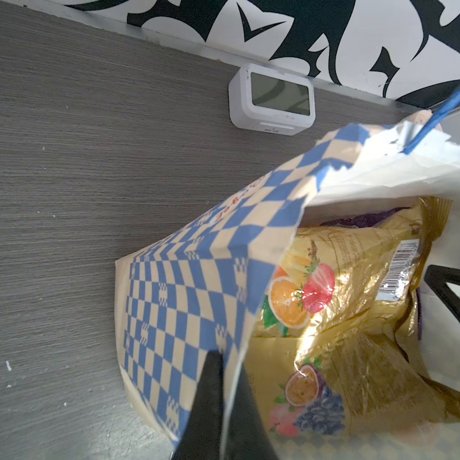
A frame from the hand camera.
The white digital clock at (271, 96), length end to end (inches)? 5.6
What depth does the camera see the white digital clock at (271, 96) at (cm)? 38.4
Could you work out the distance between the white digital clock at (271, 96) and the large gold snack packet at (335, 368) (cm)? 33.6
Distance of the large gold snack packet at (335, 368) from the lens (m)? 0.201
